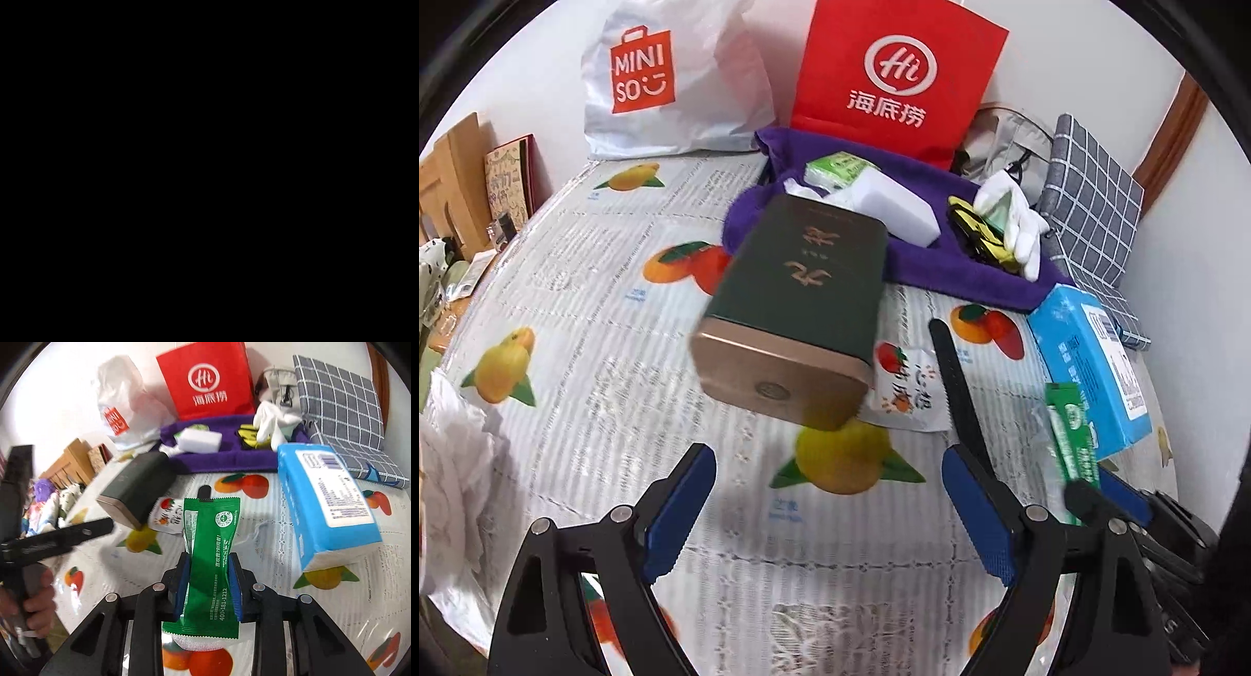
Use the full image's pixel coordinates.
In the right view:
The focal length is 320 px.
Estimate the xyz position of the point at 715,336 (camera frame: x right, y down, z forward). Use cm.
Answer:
(-4.5, -1.0, 12.2)

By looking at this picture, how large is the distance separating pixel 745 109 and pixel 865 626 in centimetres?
46.6

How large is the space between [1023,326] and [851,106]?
32.5cm

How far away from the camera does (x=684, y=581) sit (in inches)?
4.58

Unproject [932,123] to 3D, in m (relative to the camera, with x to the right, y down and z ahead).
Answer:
(0.131, -0.304, 0.308)

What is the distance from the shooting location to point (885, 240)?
0.601 feet

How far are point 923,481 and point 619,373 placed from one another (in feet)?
0.632

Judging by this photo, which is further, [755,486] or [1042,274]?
[1042,274]

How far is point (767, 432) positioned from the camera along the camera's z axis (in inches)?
6.66

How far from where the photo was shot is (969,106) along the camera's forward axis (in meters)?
0.279

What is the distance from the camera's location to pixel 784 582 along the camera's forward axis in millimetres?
129

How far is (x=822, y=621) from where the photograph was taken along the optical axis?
12.1 cm

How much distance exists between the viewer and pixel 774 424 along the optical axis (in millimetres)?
173

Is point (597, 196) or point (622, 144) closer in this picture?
point (597, 196)

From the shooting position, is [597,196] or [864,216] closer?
[864,216]

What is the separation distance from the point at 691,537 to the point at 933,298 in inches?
9.59

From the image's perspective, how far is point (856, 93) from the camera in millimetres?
284
